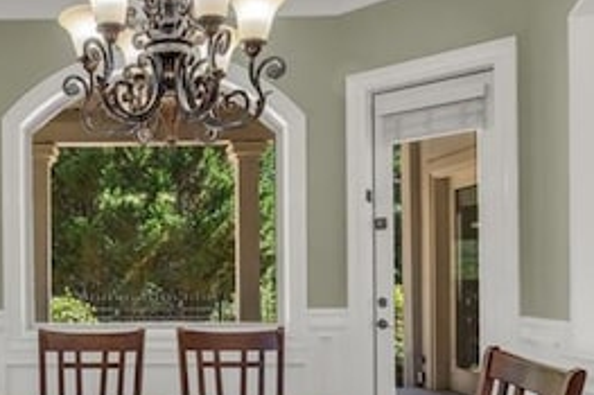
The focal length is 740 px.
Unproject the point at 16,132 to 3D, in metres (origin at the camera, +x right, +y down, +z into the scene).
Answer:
(-1.64, -0.39, 4.17)

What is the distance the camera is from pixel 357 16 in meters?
4.46

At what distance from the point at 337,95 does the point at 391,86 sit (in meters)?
0.31

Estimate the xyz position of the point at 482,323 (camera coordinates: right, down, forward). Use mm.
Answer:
(922, 666, 4112)

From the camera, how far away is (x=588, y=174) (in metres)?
3.61

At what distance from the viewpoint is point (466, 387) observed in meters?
4.22

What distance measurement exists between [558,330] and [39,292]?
355 cm

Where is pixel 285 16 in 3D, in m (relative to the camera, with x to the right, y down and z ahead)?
(-0.09, -1.03, 4.46)

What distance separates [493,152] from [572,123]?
0.49 metres

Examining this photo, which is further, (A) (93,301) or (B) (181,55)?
(A) (93,301)

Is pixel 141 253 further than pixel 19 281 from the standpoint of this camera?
Yes

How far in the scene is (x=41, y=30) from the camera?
4.24 meters

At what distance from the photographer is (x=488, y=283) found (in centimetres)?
407

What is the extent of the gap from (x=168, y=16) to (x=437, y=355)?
9.05 feet

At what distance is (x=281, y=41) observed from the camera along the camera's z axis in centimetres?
445

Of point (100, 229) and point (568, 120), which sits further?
point (100, 229)

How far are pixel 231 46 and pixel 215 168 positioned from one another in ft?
14.9

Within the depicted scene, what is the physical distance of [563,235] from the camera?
367 cm

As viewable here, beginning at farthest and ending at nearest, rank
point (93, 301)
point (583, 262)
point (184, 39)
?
point (93, 301) > point (583, 262) > point (184, 39)

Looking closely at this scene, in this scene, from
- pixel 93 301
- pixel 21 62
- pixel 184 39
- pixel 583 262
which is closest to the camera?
pixel 184 39

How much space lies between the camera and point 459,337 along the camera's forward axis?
14.0 feet

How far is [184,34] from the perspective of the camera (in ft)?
7.52

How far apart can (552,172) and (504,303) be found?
69 centimetres
